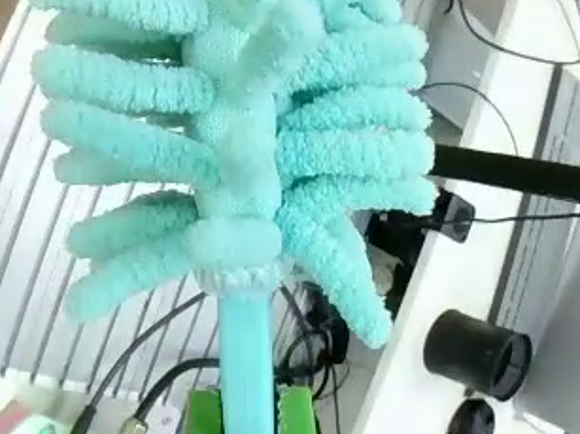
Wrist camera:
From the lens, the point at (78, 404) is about 58.7 centimetres away.
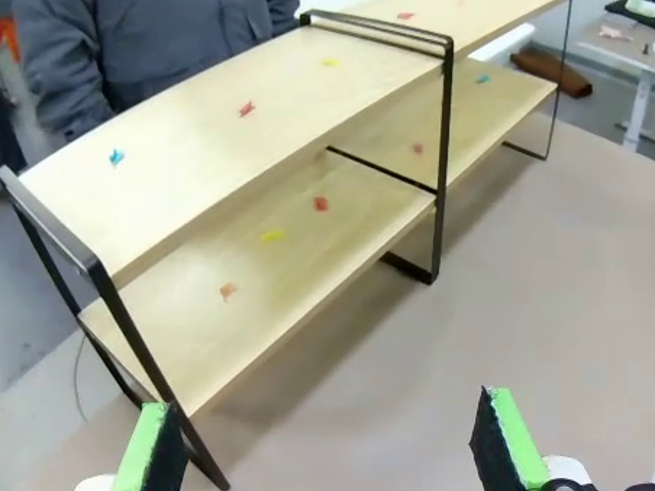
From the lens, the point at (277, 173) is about 39.7 centimetres away.
